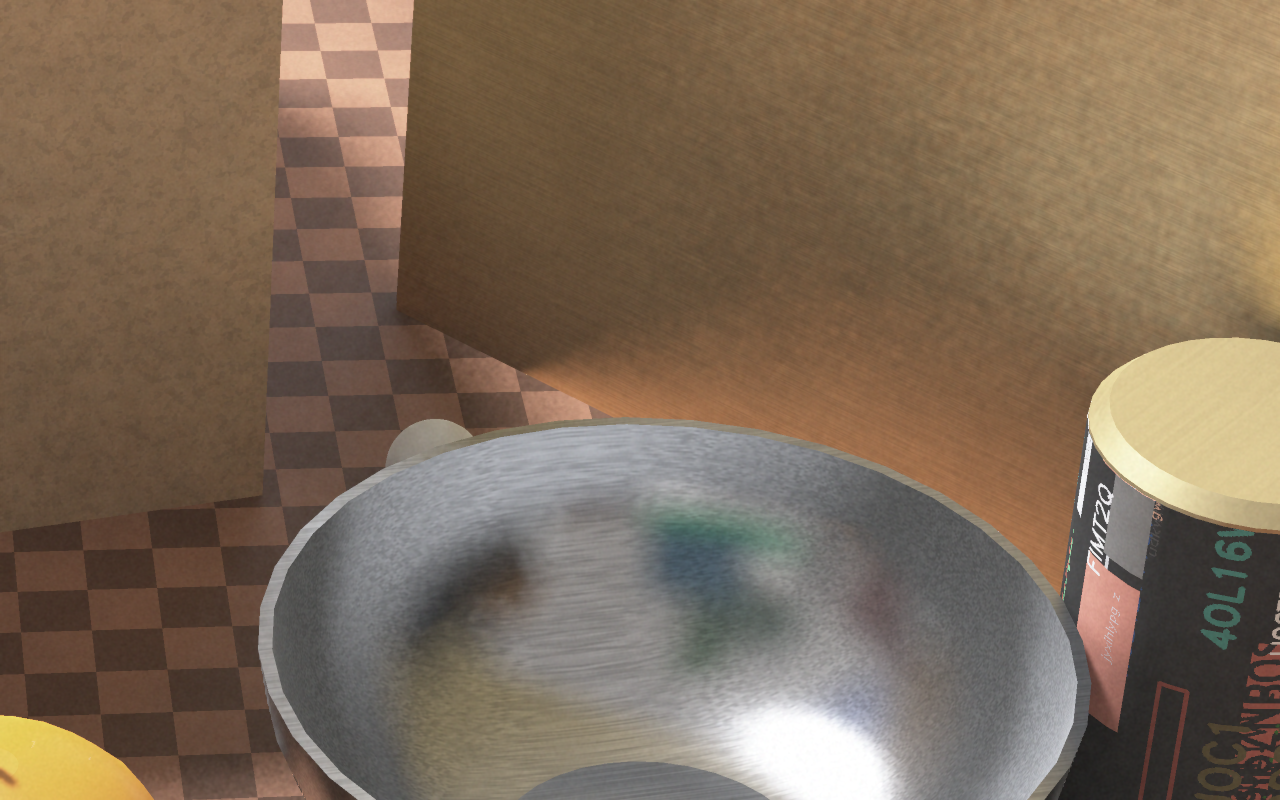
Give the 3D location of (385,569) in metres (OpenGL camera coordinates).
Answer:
(-0.057, -0.038, -1.071)

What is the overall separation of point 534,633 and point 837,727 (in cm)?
7.3

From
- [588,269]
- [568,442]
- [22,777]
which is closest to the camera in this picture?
[22,777]

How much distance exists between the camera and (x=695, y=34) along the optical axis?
3.743ft

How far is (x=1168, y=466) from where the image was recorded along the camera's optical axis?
39.67 inches

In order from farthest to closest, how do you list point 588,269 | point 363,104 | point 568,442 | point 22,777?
point 363,104, point 588,269, point 568,442, point 22,777

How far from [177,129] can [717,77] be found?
0.435 ft

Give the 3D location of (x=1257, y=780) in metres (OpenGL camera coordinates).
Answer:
(0.134, -0.083, -1.033)

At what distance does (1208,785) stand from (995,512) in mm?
127

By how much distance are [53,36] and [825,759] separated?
240 mm

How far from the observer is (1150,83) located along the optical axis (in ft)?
3.478

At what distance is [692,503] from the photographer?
1100 millimetres

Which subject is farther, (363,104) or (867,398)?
(363,104)

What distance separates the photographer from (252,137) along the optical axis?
1.111 m

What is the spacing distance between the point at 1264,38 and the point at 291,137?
1.200ft

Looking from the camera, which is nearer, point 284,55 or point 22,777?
point 22,777

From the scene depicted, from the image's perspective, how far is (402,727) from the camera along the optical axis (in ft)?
3.493

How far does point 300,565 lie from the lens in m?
1.040

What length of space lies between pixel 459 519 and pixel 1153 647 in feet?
0.545

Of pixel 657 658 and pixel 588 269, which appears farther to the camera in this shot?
pixel 588 269

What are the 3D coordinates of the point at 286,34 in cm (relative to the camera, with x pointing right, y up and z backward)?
(-10.2, 10.5, -136.8)

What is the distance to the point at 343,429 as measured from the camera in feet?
3.923

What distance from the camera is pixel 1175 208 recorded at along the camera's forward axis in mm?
1070
